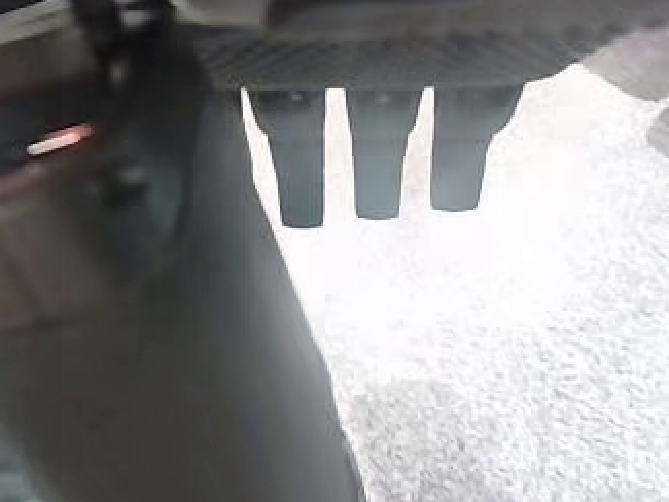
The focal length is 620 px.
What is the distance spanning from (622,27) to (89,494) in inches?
2.95

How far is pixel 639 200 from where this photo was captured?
2.068 feet

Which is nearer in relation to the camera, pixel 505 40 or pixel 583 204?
pixel 505 40

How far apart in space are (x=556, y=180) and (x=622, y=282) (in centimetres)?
12.8

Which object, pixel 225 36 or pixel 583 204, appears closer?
pixel 225 36

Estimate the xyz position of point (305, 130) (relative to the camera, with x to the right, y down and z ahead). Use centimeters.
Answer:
(-0.6, -2.3, 12.1)

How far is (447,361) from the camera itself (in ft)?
1.94

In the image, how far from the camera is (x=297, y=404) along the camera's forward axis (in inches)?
2.99

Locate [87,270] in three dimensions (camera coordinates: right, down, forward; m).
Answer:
(-0.023, 0.002, 0.057)

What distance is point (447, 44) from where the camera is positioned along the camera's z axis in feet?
0.22

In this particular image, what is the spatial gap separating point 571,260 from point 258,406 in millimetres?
594

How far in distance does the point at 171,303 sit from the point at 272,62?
30 mm

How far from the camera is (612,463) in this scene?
1.738 feet

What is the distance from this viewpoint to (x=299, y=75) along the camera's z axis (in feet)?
0.25

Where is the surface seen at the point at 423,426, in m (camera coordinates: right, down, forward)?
(0.082, 0.161, 0.568)

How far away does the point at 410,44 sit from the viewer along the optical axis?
0.07 meters

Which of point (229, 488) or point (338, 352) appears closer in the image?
point (229, 488)

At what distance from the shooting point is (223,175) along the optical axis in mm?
65

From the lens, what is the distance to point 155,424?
0.218 feet

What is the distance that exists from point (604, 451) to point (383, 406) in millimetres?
193

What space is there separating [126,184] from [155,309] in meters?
0.01
